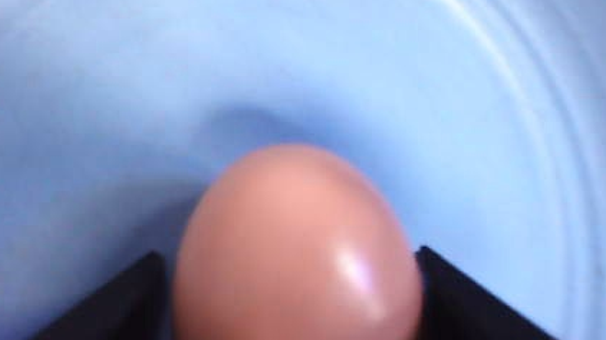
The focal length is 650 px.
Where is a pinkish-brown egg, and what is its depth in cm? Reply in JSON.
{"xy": [297, 293], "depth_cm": 8.9}
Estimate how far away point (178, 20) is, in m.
0.131
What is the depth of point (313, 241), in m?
0.091
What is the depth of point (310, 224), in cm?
9.2
